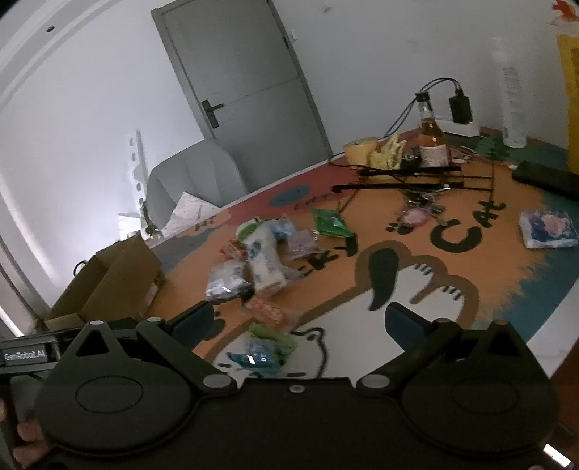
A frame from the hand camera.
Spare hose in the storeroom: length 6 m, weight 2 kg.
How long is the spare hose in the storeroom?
6 m

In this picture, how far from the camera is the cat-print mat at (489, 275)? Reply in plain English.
The cat-print mat at (489, 275) sits about 0.22 m away.

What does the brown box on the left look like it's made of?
It looks like it's made of cardboard.

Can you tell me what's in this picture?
A gripper with black fingers hangs over a table covered in a colourful patterned mat, with small packets scattered on it, a cardboard box to the left, bottles and cables towards the back, and a grey door behind.

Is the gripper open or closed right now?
It's open.

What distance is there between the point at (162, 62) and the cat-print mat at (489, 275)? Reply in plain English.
approx 2.24 m

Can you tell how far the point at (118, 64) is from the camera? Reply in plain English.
Close to 1.41 m.

